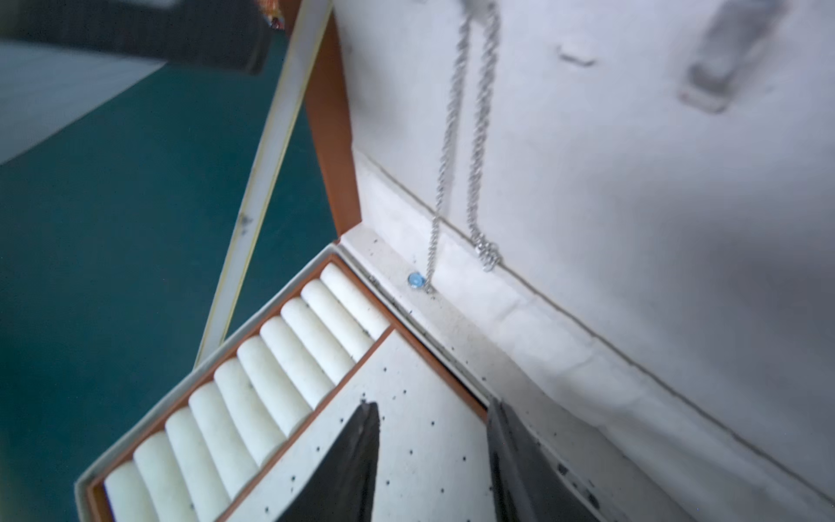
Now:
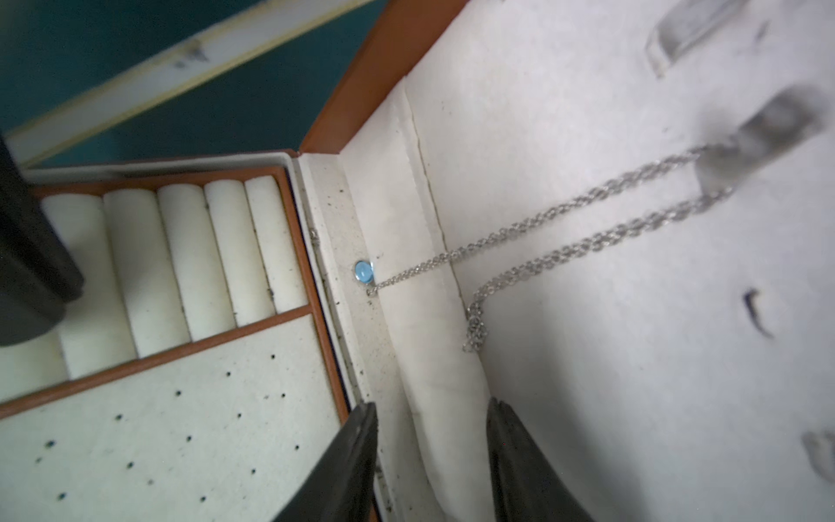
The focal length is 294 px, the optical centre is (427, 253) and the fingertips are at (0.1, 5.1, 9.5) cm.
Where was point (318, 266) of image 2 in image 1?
[385, 296]
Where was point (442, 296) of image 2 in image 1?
[456, 249]
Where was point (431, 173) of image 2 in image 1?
[399, 179]
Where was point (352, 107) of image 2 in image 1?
[345, 186]
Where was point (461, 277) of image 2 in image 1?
[455, 224]
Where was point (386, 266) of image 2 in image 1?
[421, 262]
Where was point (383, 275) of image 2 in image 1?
[424, 270]
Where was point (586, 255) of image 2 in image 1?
[486, 134]
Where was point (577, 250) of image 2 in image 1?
[480, 136]
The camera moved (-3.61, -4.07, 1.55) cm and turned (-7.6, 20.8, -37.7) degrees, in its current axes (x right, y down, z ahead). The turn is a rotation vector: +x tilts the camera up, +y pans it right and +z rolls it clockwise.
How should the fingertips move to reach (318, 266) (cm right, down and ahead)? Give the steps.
Same point in image 1: (385, 296)
Lens distortion: small
Without the rotation = (385, 296) rotated by (7.6, -20.8, 37.7) degrees = (265, 186)
Shift in y = 186 − 266 = -80 px
Pixels from centre = 186 − 253 = -67 px
Depth = (focal length × move down − pixels from centre × move ahead) ÷ shift = (294 × (-4.07) − (-67) × 1.55) ÷ (-80) = (-1196.58 − (-103.85)) ÷ (-80) = -1092.73 ÷ (-80) = 13.7 cm
Right of the camera = (x − centre x) × depth ÷ focal length = (318 − 427) × 13.7 ÷ 294 = -5.1 cm
Down from the camera = (y − centre y) × depth ÷ focal length = (266 − 253) × 13.7 ÷ 294 = 0.6 cm
Offset = (right, down, depth) − fingertips = (-5.1, 0.6, 13.7) − (0.1, 5.1, 9.5) = (-5.2, -4.5, 4.2) cm
Between the fingers? no
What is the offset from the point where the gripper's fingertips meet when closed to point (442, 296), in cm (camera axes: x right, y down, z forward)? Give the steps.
Same point in image 1: (456, 249)
Lens distortion: small
Without the rotation = (456, 249) rotated by (7.6, -20.8, 37.7) degrees = (364, 196)
Shift in y = 196 − 296 = -100 px
Pixels from centre = 196 − 253 = -57 px
Depth = (focal length × move down − pixels from centre × move ahead) ÷ shift = (294 × (-4.07) − (-57) × 1.55) ÷ (-100) = (-1196.58 − (-88.35)) ÷ (-100) = -1108.23 ÷ (-100) = 11.1 cm
Right of the camera = (x − centre x) × depth ÷ focal length = (442 − 427) × 11.1 ÷ 294 = 0.6 cm
Down from the camera = (y − centre y) × depth ÷ focal length = (296 − 253) × 11.1 ÷ 294 = 1.6 cm
Offset = (right, down, depth) − fingertips = (0.6, 1.6, 11.1) − (0.1, 5.1, 9.5) = (0.5, -3.5, 1.6) cm
Between the fingers? no
